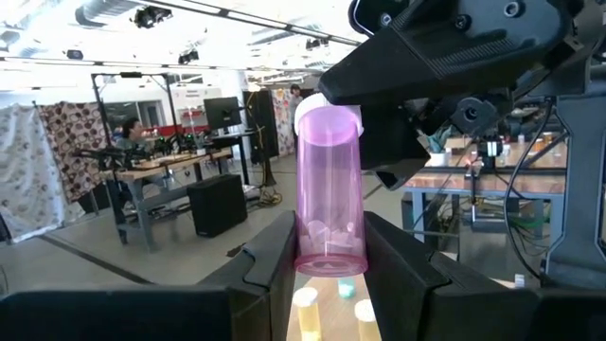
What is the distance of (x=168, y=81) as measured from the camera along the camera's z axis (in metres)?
4.377

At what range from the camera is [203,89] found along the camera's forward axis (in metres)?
4.832

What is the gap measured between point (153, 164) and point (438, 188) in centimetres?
266.2

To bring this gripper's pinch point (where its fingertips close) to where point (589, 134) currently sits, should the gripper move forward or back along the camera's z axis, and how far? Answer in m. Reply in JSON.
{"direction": "forward", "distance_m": 0.278}

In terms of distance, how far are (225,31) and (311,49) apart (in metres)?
1.523

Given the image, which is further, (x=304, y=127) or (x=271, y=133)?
(x=271, y=133)

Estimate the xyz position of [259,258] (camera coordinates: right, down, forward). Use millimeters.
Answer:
(-10, 19, 70)

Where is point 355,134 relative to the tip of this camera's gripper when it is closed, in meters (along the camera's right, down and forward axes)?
(0.008, -0.033, 0.000)

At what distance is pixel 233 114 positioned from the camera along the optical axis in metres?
4.149

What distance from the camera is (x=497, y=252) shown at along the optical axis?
212.1 centimetres

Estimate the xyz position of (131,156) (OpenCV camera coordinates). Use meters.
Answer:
(-1.828, -0.171, 3.206)

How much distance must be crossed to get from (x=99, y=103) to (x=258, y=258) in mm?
4444

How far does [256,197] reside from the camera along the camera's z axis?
436.7 cm

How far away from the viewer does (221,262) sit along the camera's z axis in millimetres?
2669

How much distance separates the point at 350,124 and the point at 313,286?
40.3 cm

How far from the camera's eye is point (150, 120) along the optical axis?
4336 mm

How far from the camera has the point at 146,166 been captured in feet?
9.982

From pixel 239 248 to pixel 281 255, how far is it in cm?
300.6

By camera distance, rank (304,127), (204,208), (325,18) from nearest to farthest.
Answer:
(304,127), (204,208), (325,18)

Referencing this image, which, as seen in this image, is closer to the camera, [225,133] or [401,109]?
[401,109]

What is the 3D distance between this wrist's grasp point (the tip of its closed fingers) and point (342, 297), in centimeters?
35.5

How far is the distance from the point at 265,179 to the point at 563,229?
4286mm

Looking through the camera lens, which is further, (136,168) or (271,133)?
(271,133)

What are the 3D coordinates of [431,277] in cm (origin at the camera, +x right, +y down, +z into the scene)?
(2.6, 2.1, 6.2)

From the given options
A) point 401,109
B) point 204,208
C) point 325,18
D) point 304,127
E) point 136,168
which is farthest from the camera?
point 325,18

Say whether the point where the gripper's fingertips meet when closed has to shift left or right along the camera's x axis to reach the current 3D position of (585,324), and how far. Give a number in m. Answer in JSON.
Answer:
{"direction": "right", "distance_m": 0.023}

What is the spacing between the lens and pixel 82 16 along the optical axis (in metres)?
3.387
